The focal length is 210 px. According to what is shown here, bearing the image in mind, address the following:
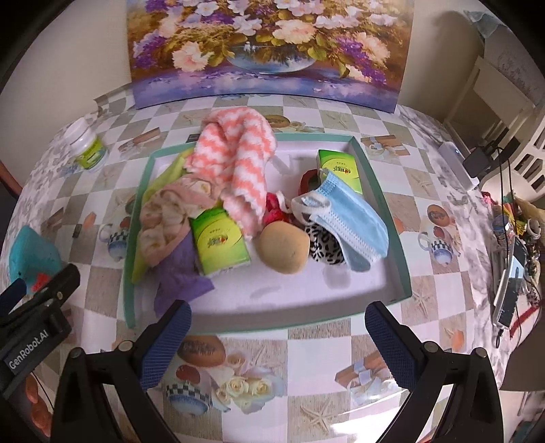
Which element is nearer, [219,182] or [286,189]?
[219,182]

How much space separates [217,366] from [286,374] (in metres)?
0.068

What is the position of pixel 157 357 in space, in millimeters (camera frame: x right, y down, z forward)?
(-49, 49, 66)

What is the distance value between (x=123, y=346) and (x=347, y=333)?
196mm

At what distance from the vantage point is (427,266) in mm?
223

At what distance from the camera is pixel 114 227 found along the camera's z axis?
224mm

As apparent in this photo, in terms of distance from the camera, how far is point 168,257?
16.9 cm

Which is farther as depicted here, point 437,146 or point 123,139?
point 437,146

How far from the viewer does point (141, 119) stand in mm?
319

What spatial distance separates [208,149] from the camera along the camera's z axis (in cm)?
20.8

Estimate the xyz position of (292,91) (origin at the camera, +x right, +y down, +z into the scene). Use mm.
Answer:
(33, -297, 342)

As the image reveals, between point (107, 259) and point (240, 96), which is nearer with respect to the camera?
point (107, 259)

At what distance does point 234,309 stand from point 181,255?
74mm

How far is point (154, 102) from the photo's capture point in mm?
331

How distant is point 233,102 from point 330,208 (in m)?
0.311

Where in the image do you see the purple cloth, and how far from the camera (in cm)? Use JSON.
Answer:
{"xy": [180, 275], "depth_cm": 16.5}

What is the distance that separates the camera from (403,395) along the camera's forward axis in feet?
0.523

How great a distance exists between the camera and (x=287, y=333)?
0.190m
